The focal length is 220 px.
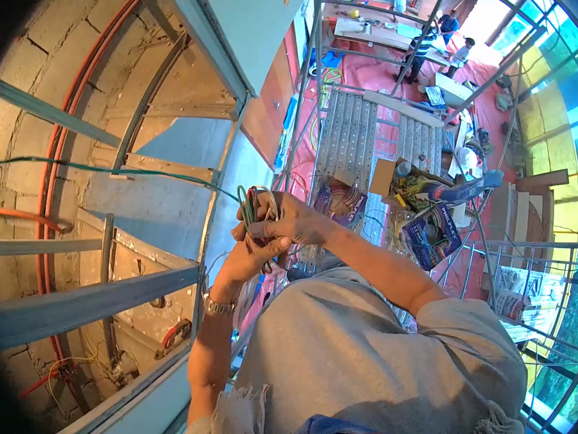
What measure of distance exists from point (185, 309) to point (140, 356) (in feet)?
1.227

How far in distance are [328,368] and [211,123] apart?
72.50 inches

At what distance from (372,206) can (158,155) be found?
248.8 centimetres

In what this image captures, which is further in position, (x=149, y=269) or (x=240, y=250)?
(x=149, y=269)

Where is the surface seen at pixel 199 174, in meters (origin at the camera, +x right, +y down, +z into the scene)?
(-0.263, -0.122, 0.605)

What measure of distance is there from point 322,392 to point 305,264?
1330 millimetres

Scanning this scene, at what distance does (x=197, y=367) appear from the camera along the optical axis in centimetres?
31.2

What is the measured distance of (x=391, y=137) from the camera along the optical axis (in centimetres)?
391.3

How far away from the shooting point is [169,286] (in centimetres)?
40.3

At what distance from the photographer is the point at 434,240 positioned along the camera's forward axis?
0.987 meters

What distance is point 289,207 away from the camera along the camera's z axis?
0.343 m

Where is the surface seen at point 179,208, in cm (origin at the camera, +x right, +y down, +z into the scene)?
(-81.4, -6.4, 151.1)

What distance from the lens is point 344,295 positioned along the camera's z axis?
373mm

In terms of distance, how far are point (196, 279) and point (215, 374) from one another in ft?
0.925

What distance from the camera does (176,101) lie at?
25.59 inches

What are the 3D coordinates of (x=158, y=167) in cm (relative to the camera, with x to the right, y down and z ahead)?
(-42.9, -16.0, 62.3)

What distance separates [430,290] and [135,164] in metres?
0.941

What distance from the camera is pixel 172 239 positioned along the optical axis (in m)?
1.557

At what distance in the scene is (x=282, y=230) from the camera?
13.03 inches
